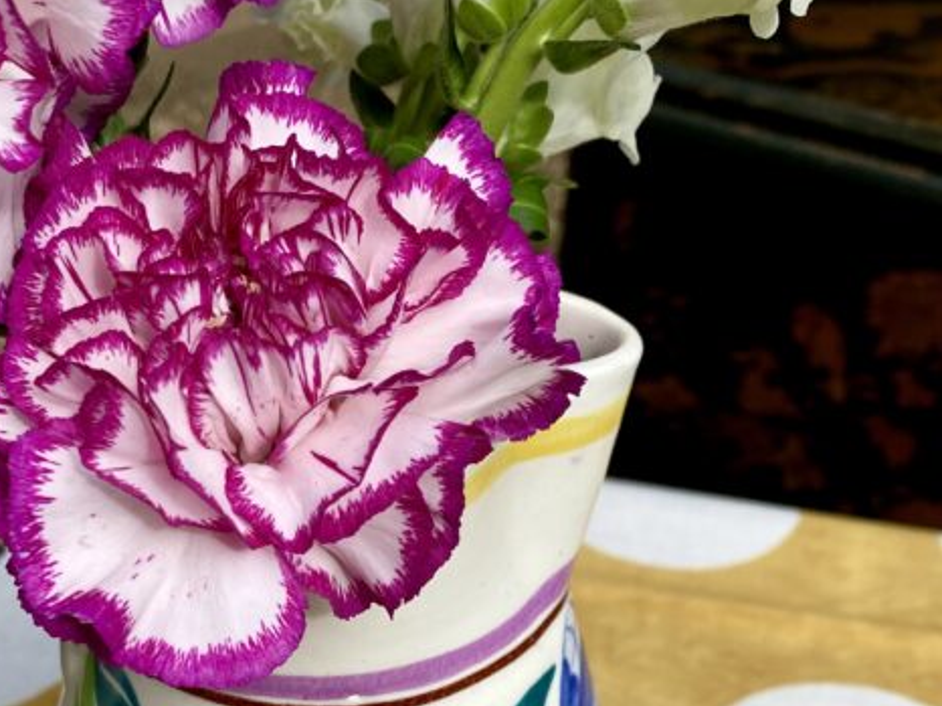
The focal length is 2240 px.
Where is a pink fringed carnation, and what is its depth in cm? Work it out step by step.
Location: (255, 379)
Edges: (25, 591), (492, 160)
Apparent size = sqrt((492 - 25)^2 + (591 - 160)^2) = 635 px
Actual size: about 6.8 cm
Depth = focal length * actual size / apparent size = 2240 * 6.8 / 635 = 24.0 cm
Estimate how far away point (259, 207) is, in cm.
24.2
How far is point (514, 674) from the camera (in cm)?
28.9
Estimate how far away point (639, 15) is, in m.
0.256
